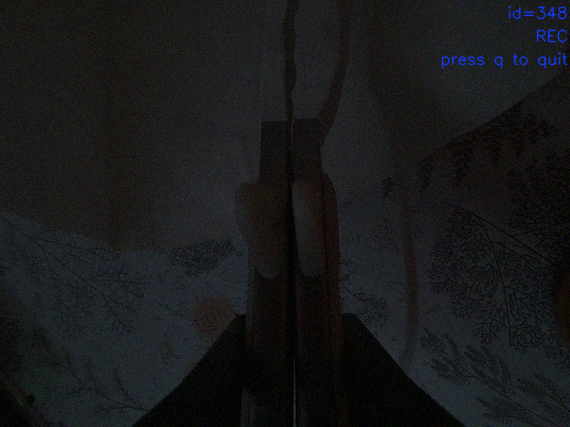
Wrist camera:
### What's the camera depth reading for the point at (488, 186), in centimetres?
17.9

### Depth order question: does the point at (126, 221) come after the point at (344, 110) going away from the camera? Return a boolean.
true

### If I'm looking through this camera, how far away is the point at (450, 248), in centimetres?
18.3

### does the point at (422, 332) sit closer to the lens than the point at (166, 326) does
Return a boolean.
true

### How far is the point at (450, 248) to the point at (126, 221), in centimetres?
19.9

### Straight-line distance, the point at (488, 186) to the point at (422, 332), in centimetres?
8.4

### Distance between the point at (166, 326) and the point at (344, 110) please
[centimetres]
17.7

